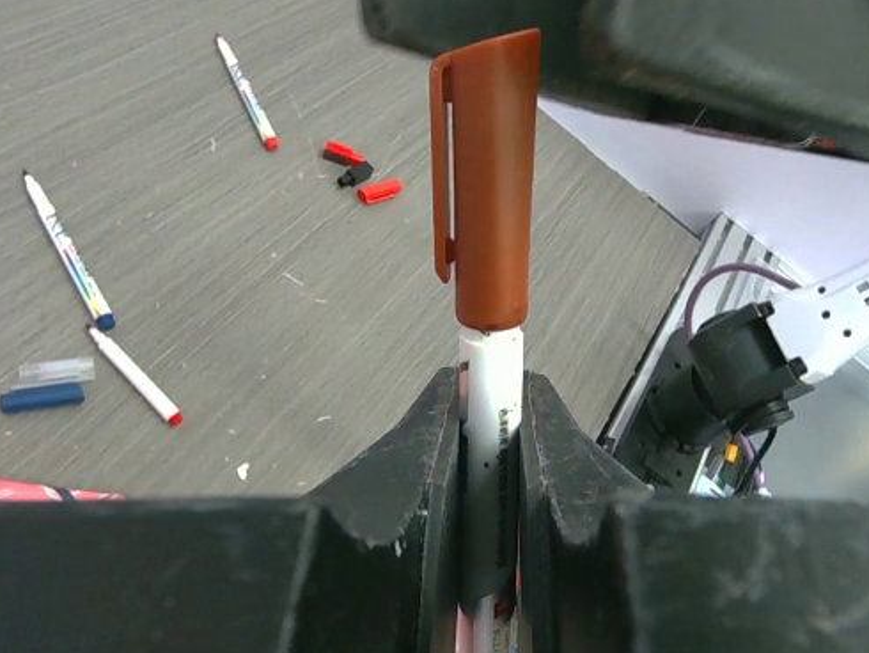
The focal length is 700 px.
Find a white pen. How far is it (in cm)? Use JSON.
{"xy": [169, 412], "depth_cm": 43.2}
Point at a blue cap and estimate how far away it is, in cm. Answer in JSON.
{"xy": [55, 394], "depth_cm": 40.8}
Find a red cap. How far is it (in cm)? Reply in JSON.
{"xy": [385, 190], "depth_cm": 60.4}
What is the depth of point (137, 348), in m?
0.451
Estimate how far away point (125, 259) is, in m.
0.479
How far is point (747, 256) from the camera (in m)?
0.800
